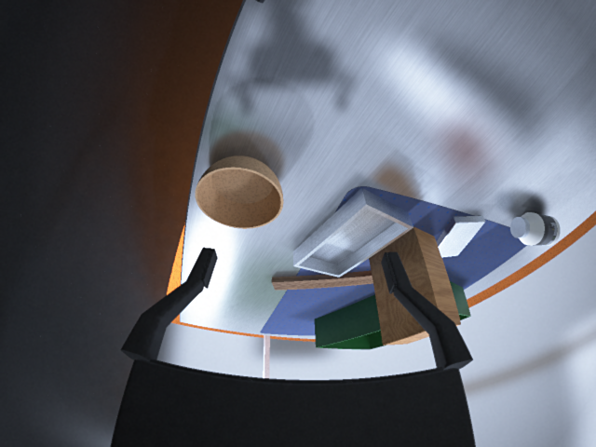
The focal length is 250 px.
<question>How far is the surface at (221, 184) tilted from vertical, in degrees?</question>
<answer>90</answer>
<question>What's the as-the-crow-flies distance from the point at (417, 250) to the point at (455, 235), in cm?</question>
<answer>7.3</answer>
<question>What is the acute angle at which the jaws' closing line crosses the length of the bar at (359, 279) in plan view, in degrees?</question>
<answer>5</answer>
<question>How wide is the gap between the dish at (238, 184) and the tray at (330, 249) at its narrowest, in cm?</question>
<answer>6.4</answer>
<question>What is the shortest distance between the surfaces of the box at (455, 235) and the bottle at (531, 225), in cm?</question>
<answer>6.0</answer>
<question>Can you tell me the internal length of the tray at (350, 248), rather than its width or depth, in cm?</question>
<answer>12.4</answer>
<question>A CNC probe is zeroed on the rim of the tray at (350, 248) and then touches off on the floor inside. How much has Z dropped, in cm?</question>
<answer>1.7</answer>
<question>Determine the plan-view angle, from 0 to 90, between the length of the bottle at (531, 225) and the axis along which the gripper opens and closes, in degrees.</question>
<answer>7</answer>
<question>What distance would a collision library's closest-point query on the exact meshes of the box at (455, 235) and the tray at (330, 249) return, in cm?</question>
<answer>7.0</answer>
